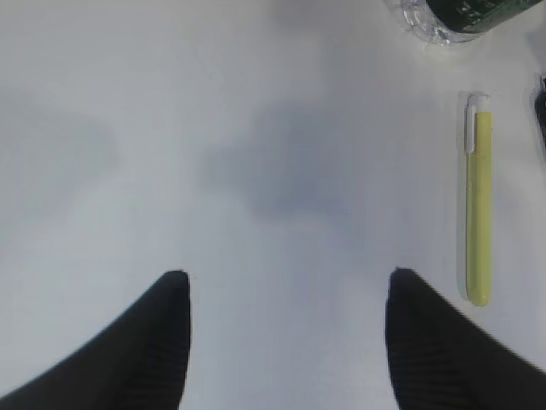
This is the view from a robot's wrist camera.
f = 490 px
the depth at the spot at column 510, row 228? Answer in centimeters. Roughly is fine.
around 31 cm
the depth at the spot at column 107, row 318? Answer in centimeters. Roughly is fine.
around 26 cm
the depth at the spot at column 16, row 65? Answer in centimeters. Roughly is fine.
around 25 cm
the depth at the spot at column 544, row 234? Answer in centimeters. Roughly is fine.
around 32 cm
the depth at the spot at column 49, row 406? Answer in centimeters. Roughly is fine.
around 7 cm
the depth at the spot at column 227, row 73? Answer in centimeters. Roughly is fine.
around 27 cm
